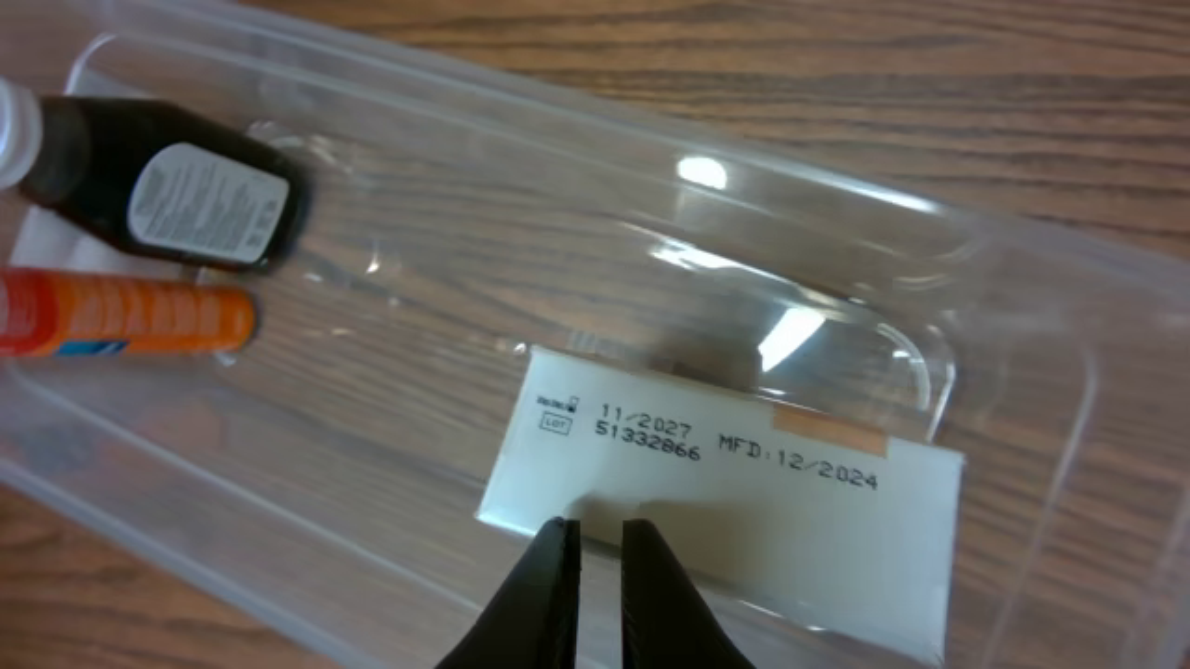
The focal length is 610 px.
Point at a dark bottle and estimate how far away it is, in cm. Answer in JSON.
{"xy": [168, 184], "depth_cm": 19.1}
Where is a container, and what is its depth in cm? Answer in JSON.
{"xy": [1042, 242], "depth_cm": 19.1}
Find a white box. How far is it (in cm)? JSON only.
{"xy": [744, 495], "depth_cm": 9.4}
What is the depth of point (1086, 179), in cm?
18.8
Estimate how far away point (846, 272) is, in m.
0.204
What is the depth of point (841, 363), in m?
0.203
